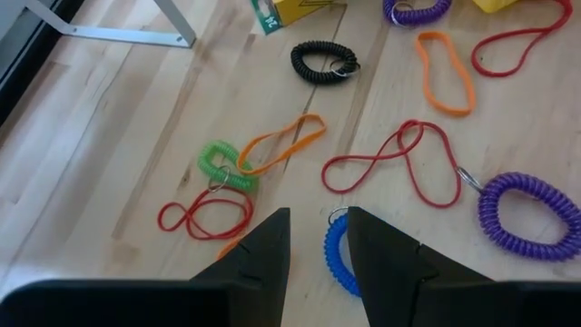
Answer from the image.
Q: How far must you still advance to be level with the green coil at x=245, y=183? I need it in cm. Digits only.
A: 11.5
Q: From the tips of the fingers, how far is it to the black coil at x=313, y=46? I need it in cm. Digits only.
A: 19.0
Q: Identify whether the green coil at x=245, y=183 is left or right of the gripper in the image.
A: left
